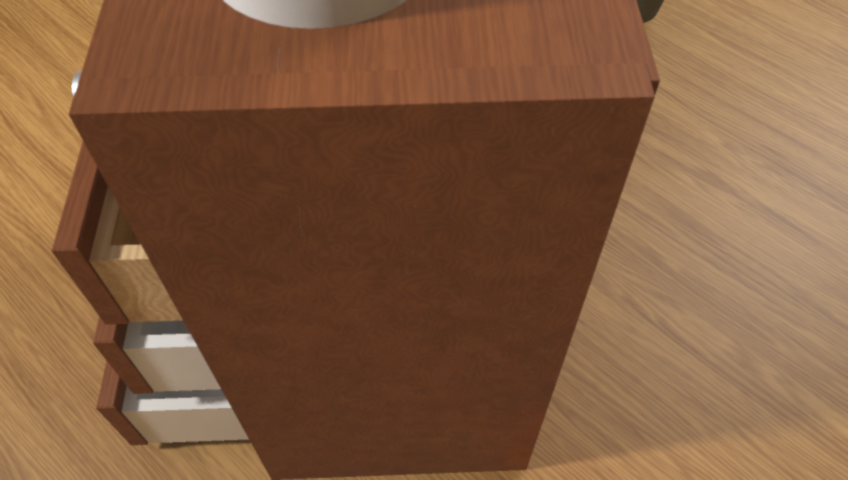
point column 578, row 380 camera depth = 23.1 inches.
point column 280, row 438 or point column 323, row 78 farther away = Point column 280, row 438.
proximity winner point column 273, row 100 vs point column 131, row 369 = Point column 273, row 100.
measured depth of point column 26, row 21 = 32.4 inches.
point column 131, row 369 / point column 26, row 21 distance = 22.1 inches.
